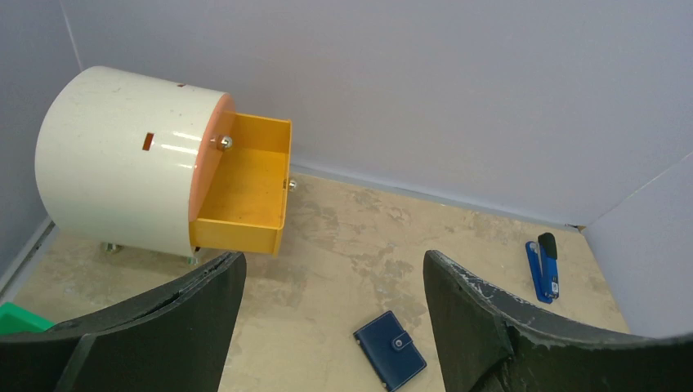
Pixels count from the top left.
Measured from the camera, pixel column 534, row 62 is 59.0 cm away.
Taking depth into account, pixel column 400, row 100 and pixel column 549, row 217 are 55.2 cm apart.
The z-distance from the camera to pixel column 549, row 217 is 91.4 cm.
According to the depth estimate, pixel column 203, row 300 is 10.4 cm from the camera.
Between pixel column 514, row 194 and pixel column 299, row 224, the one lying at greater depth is pixel column 514, row 194.
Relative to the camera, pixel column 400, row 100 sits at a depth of 65.2 cm.
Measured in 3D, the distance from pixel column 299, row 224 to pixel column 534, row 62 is 50.5 cm.
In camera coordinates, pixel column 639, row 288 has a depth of 77.6 cm.
